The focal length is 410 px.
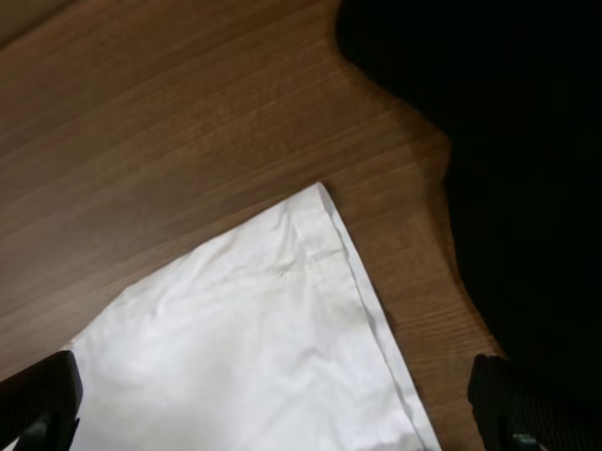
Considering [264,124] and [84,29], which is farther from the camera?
[84,29]

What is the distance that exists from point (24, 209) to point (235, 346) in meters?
0.22

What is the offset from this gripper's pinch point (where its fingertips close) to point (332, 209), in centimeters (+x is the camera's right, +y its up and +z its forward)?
(2.7, 4.6, 19.7)

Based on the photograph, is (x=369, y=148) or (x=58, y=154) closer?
(x=369, y=148)

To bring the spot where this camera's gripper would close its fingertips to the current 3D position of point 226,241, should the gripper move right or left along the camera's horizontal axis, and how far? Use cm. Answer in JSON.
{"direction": "left", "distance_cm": 5.2}

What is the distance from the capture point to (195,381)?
30.5 cm

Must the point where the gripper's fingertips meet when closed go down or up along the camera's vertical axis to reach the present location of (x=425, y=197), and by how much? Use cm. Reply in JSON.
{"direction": "up", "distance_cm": 5.4}

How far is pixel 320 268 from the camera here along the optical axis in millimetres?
291

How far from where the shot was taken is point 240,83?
0.31 metres

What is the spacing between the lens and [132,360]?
316 millimetres

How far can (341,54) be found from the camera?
298 mm

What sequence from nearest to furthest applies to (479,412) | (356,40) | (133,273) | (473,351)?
(479,412) → (473,351) → (356,40) → (133,273)

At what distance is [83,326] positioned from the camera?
326 millimetres

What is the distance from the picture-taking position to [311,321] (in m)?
0.29

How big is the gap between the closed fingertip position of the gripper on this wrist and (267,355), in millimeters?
210

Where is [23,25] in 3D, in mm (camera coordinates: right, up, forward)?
(-247, 178, 348)

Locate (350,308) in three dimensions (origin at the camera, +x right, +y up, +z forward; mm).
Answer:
(34, -58, 285)

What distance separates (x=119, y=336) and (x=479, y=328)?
0.27 meters

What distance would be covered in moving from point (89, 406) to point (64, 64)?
29.1 cm

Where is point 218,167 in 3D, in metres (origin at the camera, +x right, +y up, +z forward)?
(-0.063, 0.045, 0.311)

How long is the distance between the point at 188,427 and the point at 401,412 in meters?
0.16

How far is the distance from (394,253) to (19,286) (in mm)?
315

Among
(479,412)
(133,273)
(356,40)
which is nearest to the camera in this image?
(479,412)

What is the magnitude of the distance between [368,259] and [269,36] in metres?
0.18

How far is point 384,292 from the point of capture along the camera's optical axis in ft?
0.93

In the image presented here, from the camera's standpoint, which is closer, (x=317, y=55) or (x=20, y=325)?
(x=317, y=55)

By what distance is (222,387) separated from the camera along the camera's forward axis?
30.0cm
